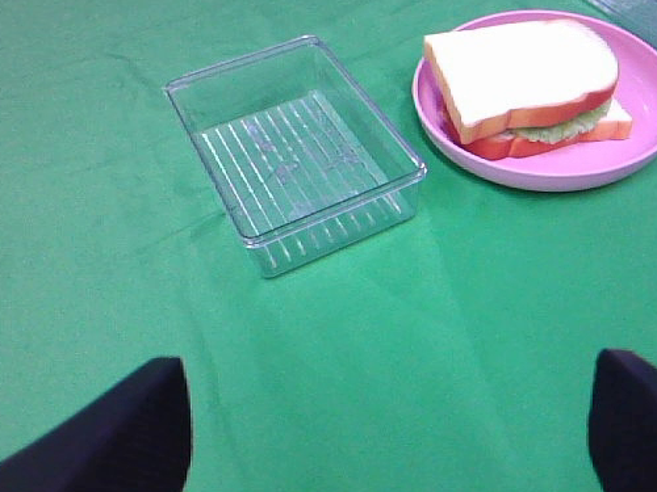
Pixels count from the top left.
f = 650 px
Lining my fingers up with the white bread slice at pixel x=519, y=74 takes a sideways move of 105 millimetres to the right.
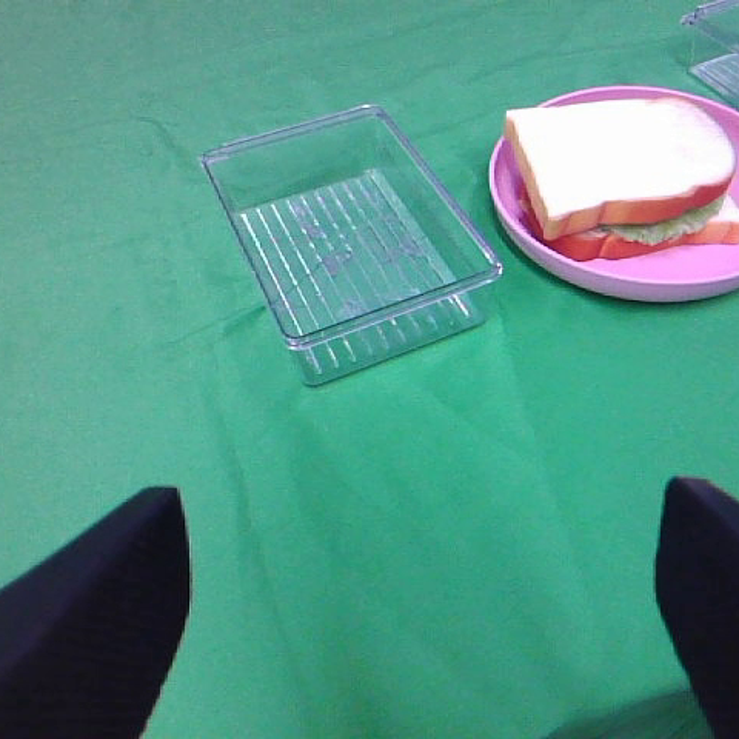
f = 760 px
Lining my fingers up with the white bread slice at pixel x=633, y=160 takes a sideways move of 142 millimetres to the right.
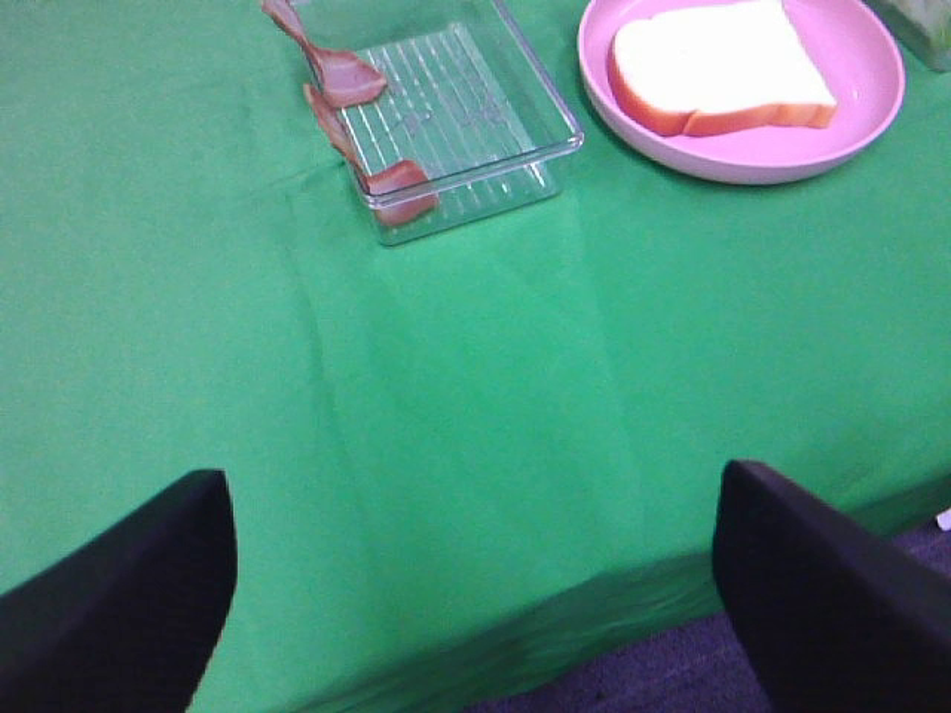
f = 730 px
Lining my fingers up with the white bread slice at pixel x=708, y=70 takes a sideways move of 159 millimetres to the right.
